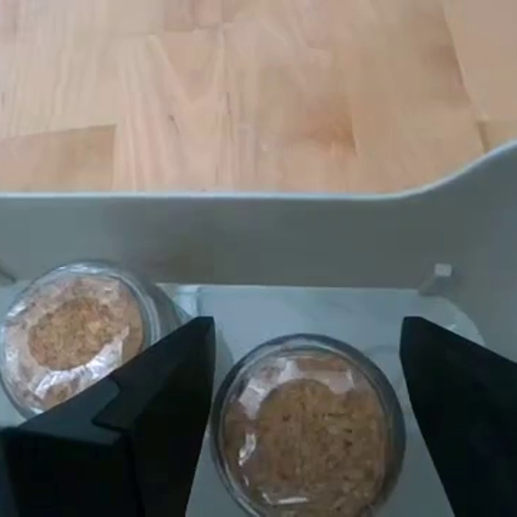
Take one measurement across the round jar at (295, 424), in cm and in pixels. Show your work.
Actual size: about 3.6 cm
Endpoints: (211, 423), (402, 426)
Size in the image = sqrt((402 - 211)^2 + (426 - 423)^2) = 191 px
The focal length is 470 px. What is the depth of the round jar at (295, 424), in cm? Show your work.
Depth = focal length * actual size / size in the image = 470 * 3.6 / 191 = 8.9 cm
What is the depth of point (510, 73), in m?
0.18
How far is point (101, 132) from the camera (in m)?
0.18
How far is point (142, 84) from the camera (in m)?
0.19
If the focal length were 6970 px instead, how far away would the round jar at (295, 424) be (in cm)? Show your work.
Depth = focal length * actual size / size in the image = 6970 * 3.6 / 191 = 131.4 cm
